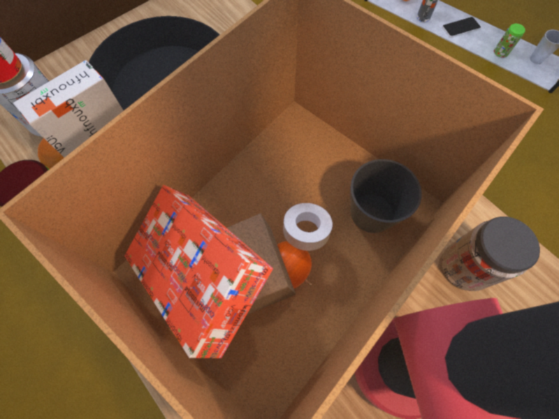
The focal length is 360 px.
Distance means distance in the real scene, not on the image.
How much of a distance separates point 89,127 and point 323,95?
0.33m

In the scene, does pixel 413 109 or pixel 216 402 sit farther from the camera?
pixel 413 109

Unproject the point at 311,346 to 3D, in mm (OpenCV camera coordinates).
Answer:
(42, 175, 466)

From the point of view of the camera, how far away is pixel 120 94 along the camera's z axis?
62.5cm

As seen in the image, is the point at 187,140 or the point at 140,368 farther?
the point at 187,140

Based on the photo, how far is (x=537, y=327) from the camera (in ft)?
0.64

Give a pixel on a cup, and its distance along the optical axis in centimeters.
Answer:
[383, 195], 53.9 centimeters

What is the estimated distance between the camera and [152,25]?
2.118 feet

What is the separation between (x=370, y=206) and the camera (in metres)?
0.54

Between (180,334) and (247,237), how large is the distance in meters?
0.13

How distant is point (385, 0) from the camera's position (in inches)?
66.08

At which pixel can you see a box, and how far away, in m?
[195,273], 0.340 m

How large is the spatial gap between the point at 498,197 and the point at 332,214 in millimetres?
1027

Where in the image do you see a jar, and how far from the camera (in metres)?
(490, 254), 0.403 metres

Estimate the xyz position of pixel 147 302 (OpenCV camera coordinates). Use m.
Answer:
(-0.178, 0.125, 0.489)

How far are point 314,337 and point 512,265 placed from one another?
0.803ft

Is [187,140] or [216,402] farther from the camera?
[187,140]

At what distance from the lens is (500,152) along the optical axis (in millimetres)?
357

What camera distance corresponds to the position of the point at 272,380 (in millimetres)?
451

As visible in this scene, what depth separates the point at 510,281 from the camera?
1.642 ft
